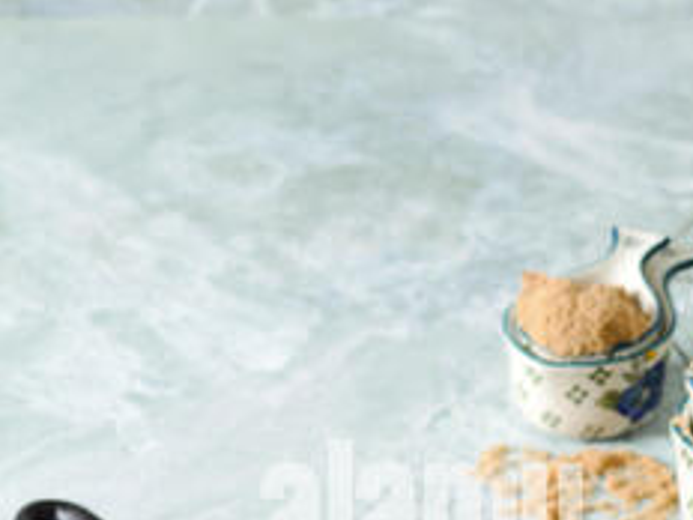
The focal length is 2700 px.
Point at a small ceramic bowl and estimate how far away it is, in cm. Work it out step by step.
Location: (613, 372)
Opposite edges: (548, 431), (676, 246)
Apparent size = sqrt((676 - 548)**2 + (431 - 246)**2) = 225 px
Physical size ~ 11.5 cm
Distance = focal length * physical size / apparent size = 2700 * 11.5 / 225 = 138.0 cm
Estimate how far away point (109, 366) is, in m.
1.49
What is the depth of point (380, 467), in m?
1.38
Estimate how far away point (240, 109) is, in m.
1.83
